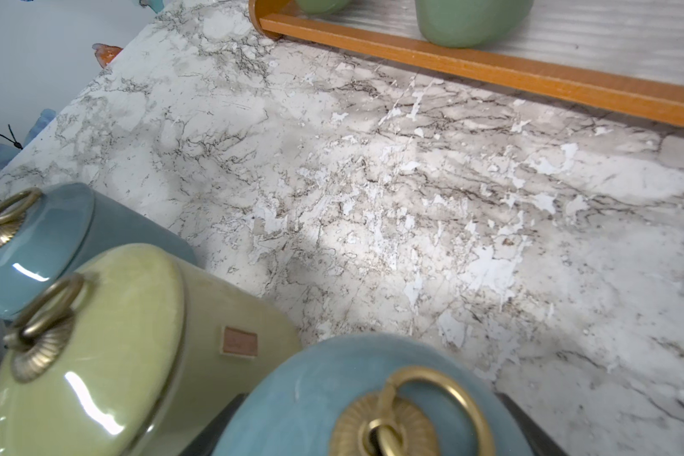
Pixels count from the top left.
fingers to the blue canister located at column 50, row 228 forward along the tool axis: 7 centimeters
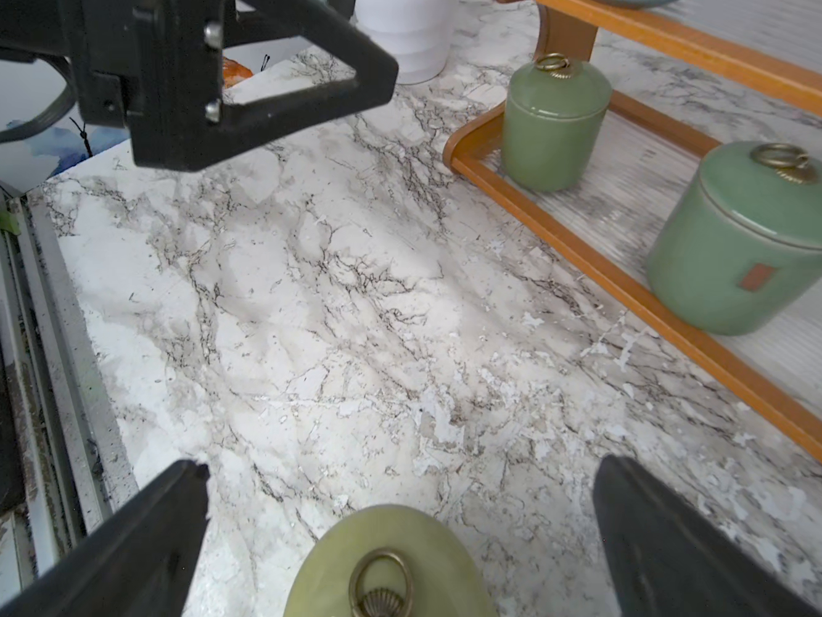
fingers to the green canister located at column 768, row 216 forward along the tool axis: 13 centimeters
